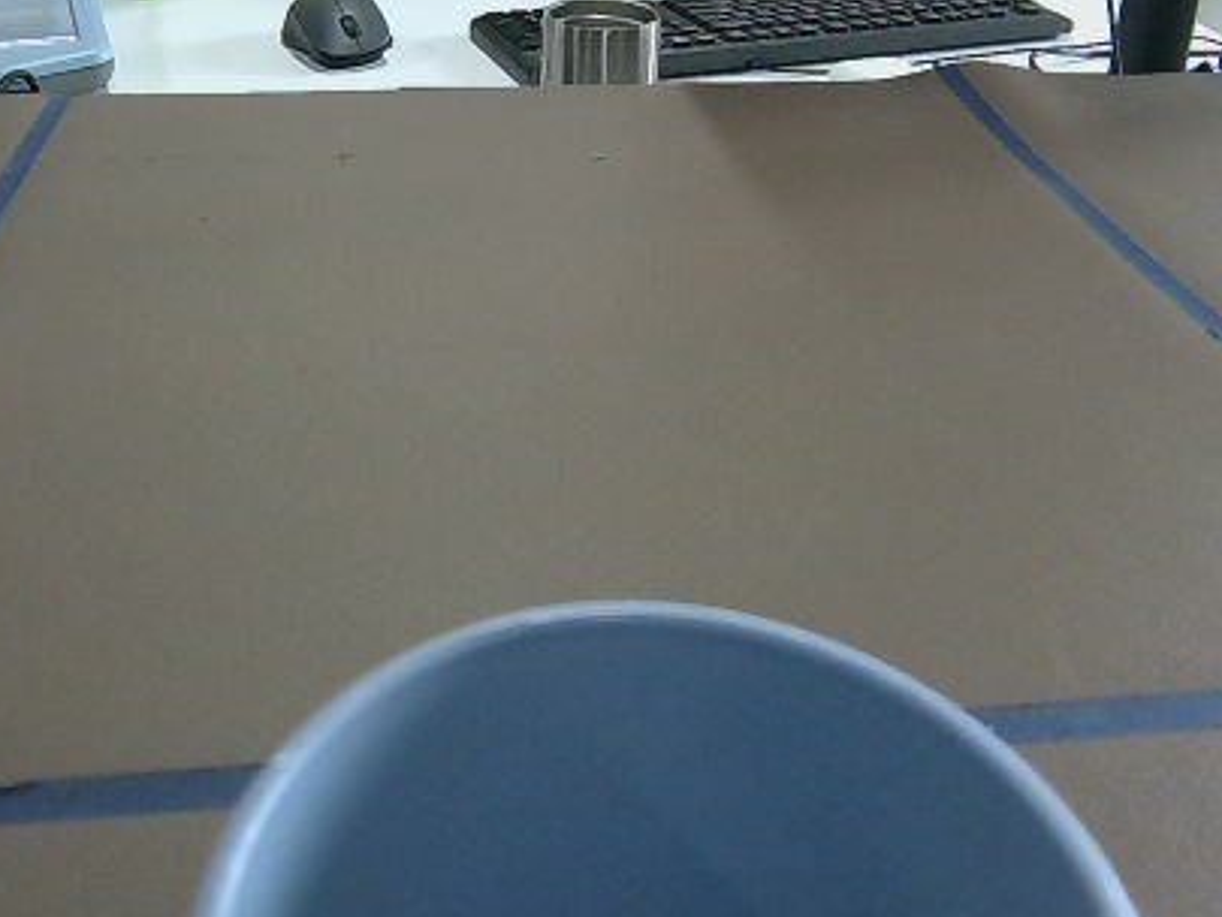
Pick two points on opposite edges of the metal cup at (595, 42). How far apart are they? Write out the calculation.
Real size ~ 5.6 cm
Edge pixels: (541, 42), (659, 42)
Size in pixels = 659 - 541 = 118 px
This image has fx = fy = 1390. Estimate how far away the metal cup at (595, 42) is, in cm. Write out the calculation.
Distance = focal length * real size / size in pixels = 1390 * 5.6 / 118 = 66.0 cm
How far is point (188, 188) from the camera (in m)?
0.521
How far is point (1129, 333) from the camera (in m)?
0.432
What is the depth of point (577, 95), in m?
0.619
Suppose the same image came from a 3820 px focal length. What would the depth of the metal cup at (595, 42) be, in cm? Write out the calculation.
Distance = focal length * real size / size in pixels = 3820 * 5.6 / 118 = 181.3 cm
